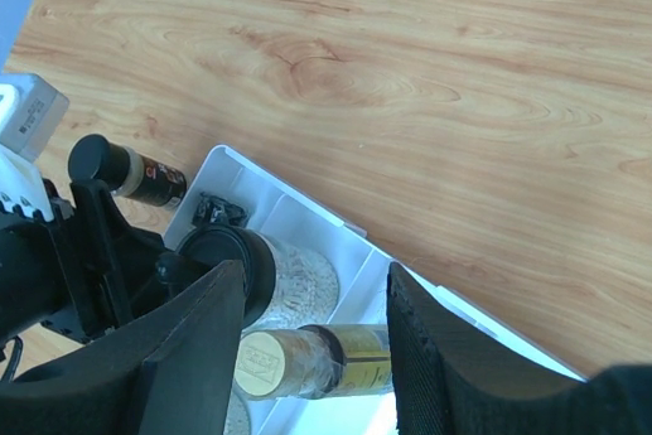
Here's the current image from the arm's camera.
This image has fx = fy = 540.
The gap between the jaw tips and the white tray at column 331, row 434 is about 262 mm.
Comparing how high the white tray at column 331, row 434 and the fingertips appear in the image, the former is lower.
